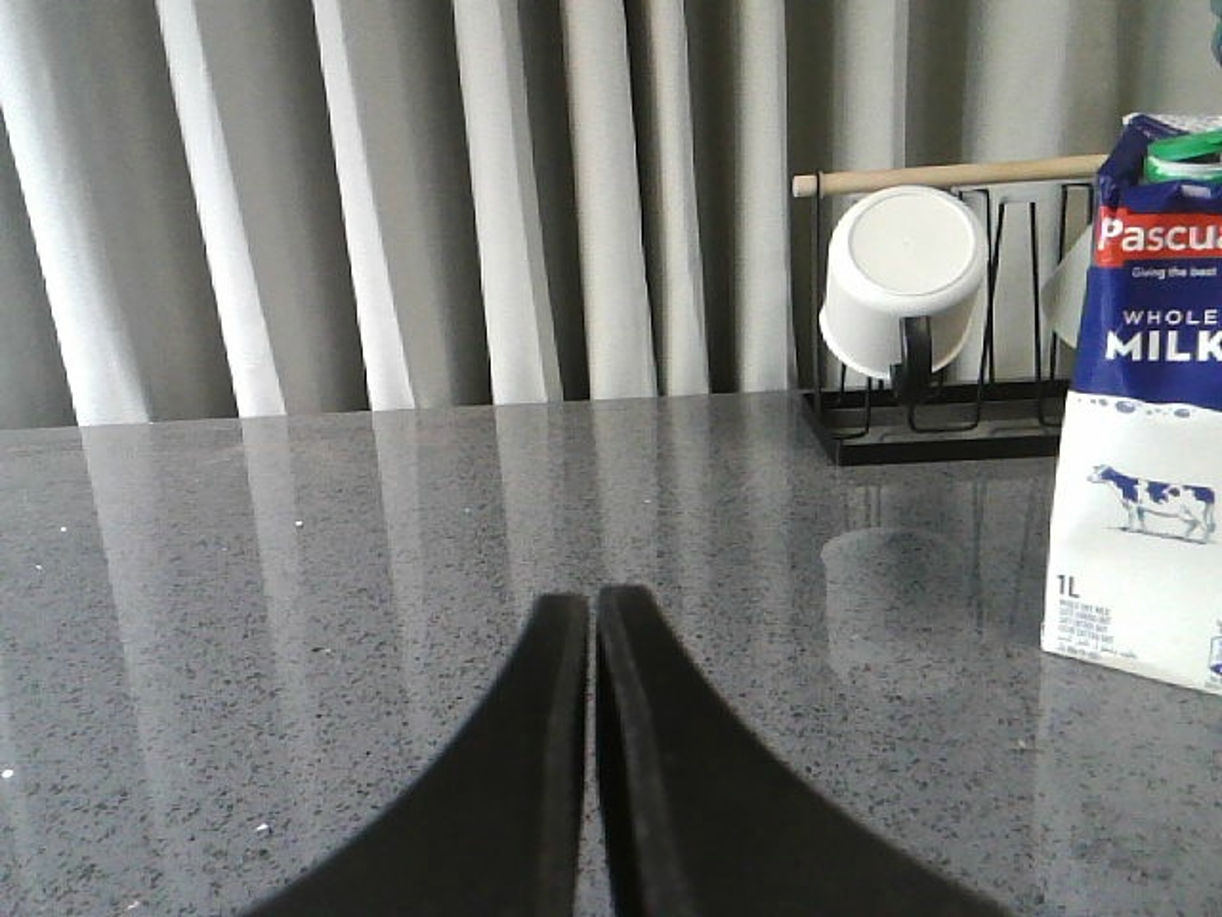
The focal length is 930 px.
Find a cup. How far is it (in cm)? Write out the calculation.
Pixel: (905, 253)
Endpoints: (876, 377), (924, 189)
Size in pixels = sqrt((924 - 876)**2 + (377 - 189)**2) = 194 px
True size ~ 11.8 cm
Distance from the camera = focal length * true size / size in pixels = 930 * 11.8 / 194 = 56.6 cm
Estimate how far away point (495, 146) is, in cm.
74.4
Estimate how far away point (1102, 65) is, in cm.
71.5
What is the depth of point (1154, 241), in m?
0.317
